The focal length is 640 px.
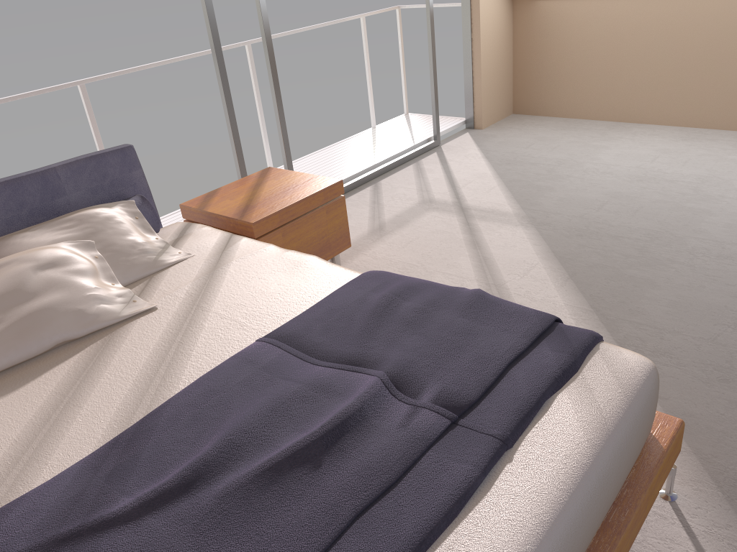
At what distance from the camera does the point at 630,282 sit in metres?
3.19

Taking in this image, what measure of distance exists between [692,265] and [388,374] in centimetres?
228

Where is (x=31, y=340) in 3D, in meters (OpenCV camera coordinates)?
(-1.06, 0.20, 2.01)

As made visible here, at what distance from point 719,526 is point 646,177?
302 centimetres

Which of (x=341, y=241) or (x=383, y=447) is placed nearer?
(x=383, y=447)

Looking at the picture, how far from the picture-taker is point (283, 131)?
4181mm

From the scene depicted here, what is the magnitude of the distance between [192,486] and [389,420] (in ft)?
1.56

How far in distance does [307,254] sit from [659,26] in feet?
13.5

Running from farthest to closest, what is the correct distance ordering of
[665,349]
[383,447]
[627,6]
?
[627,6], [665,349], [383,447]

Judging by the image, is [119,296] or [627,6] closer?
[119,296]

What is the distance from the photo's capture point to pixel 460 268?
11.5ft

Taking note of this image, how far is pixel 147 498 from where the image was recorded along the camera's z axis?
138 cm

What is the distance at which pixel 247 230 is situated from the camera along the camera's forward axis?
9.63 ft

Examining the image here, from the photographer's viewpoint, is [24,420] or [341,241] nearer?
[24,420]

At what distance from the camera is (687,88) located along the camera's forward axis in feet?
17.0

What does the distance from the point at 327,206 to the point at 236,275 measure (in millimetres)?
952

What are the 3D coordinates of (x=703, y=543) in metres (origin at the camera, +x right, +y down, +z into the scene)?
(0.97, 0.77, 1.85)

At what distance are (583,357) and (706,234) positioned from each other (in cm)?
228

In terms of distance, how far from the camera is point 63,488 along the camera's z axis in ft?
4.88

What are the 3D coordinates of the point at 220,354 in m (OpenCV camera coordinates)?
(-0.45, 0.24, 1.95)

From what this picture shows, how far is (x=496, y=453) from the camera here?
1.44 meters

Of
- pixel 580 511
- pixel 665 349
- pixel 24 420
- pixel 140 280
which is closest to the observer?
pixel 580 511

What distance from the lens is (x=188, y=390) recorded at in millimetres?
1789
